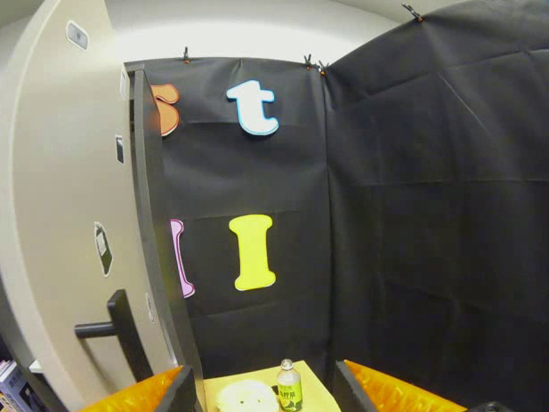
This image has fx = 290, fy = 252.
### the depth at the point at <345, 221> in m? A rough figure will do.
Approx. 1.20 metres.

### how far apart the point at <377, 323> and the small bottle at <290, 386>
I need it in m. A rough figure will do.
Approx. 0.55 metres.

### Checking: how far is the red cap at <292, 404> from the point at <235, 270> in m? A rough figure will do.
I can't tell, because I don't see any red cap.

